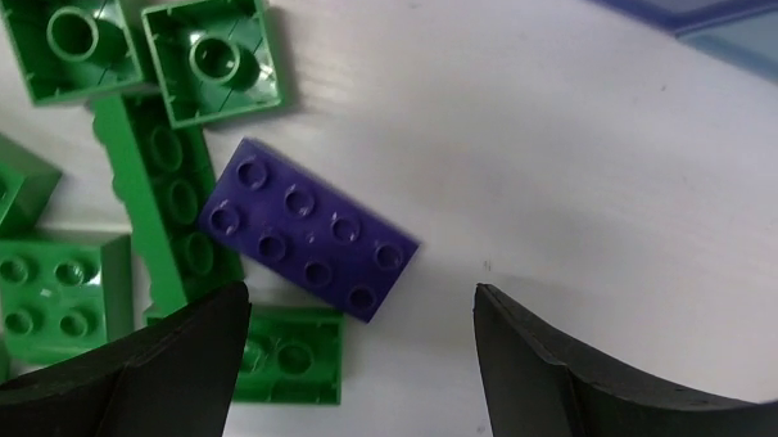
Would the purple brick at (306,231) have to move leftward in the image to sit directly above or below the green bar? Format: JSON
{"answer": "yes"}
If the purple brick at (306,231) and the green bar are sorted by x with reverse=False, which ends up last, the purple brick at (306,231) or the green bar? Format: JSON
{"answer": "the purple brick"}
